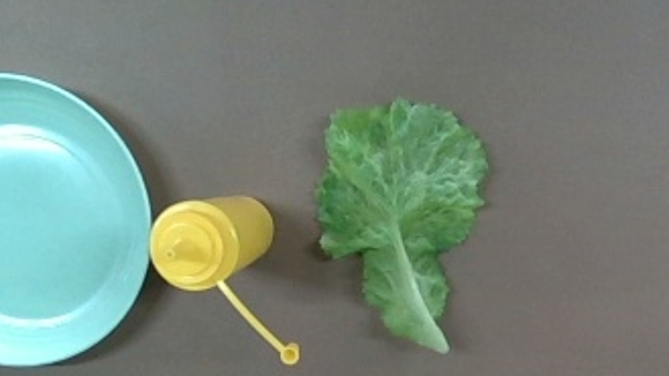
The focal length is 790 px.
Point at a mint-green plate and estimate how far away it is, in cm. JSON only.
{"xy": [7, 220], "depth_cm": 55.0}
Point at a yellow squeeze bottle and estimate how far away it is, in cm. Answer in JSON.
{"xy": [210, 238], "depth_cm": 40.4}
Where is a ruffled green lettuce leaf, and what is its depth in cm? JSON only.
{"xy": [403, 204], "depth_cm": 52.7}
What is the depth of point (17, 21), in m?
0.53
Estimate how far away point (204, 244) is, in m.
0.40
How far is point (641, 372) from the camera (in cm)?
56.6
